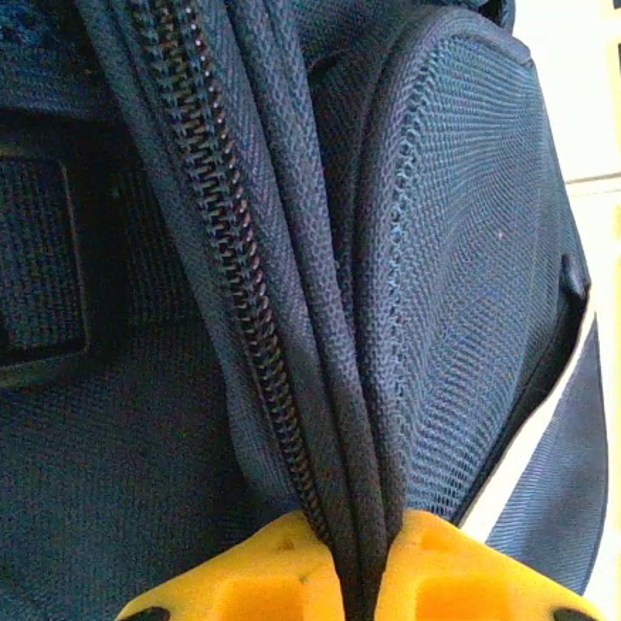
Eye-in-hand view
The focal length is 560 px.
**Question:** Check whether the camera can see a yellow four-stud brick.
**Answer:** no

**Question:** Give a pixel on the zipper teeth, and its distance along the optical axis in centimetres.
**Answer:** x=244, y=284, 7.3 centimetres

